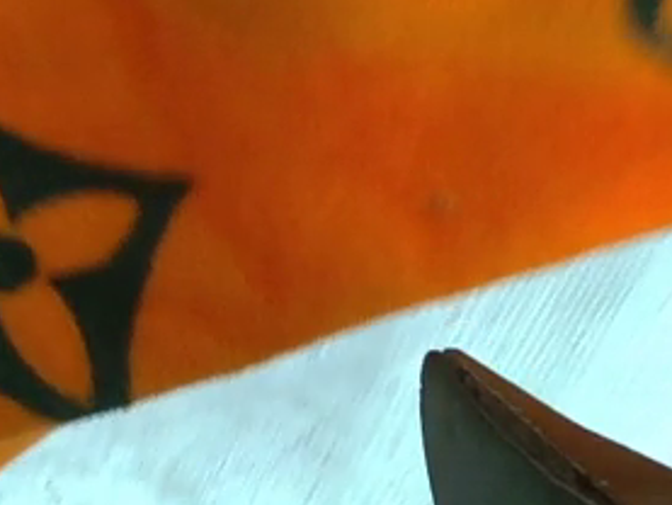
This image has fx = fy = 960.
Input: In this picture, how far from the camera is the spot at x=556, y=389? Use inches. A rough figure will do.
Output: about 11 in
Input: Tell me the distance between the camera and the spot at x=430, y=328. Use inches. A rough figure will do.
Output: about 11 in
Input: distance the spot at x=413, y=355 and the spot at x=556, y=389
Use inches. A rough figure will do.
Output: about 2 in
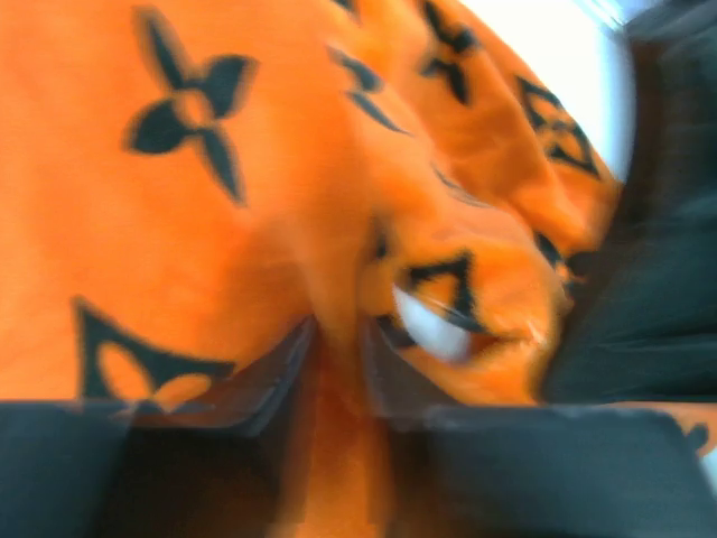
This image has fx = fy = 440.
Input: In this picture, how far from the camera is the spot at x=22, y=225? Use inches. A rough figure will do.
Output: about 5 in
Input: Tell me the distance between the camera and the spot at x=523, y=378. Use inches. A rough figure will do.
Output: about 5 in
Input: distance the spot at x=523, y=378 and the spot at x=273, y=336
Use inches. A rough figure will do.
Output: about 3 in
